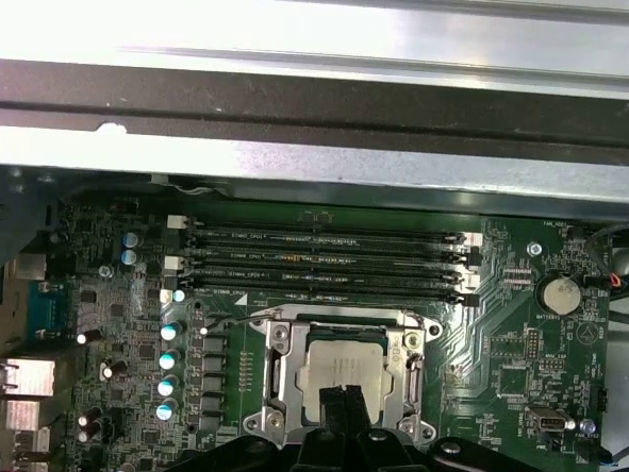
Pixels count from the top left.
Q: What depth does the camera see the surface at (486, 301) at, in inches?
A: Approximately 8.8 inches.
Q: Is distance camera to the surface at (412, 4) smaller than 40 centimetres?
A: Yes.
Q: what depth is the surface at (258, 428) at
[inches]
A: Approximately 8.6 inches.
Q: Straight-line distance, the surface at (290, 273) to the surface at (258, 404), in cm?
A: Approximately 7.1 centimetres.
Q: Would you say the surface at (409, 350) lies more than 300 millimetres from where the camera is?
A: No.
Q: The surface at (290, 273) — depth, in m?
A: Approximately 0.222 metres.
